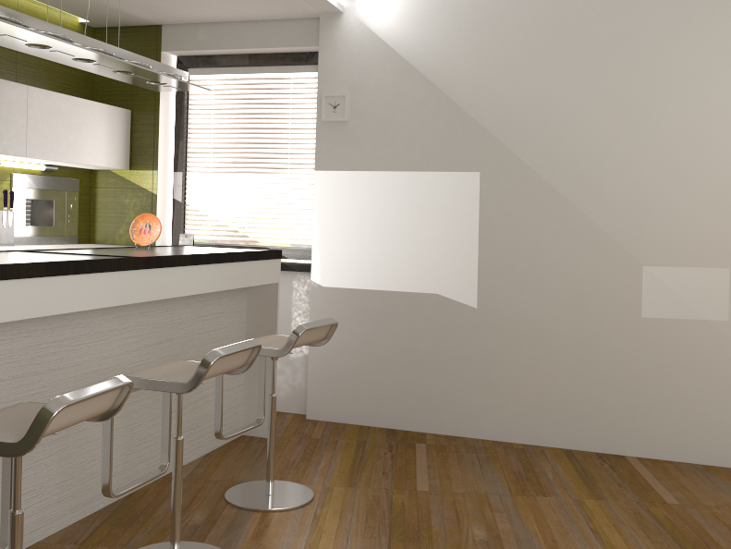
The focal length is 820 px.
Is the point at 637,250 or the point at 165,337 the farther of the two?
the point at 637,250

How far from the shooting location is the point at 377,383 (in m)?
5.30

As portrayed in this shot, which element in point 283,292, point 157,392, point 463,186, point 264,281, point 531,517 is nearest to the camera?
point 531,517

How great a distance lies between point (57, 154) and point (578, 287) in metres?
3.34

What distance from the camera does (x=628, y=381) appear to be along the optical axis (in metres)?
4.82

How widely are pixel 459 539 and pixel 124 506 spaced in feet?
4.94

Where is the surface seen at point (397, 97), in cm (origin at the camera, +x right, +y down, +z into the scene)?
(21, -112, 516)

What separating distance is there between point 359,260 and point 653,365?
1894 millimetres

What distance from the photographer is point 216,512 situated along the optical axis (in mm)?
3703

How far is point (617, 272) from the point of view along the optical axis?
480 centimetres

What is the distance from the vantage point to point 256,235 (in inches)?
231

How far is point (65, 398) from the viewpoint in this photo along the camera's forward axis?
208cm

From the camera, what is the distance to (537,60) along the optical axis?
488 cm

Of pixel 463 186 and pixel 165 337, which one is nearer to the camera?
pixel 165 337

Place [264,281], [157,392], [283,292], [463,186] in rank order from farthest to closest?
[283,292], [463,186], [264,281], [157,392]

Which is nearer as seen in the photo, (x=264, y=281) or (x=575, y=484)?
(x=575, y=484)

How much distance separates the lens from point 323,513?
3.74 meters

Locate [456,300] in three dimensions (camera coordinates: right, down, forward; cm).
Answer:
(56, 16, 511)

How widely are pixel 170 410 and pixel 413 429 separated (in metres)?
2.25

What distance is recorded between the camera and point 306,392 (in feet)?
18.3

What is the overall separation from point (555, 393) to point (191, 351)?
2.17 meters

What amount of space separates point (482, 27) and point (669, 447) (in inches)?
108

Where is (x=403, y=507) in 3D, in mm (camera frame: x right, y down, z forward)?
(176, 1080, 3841)
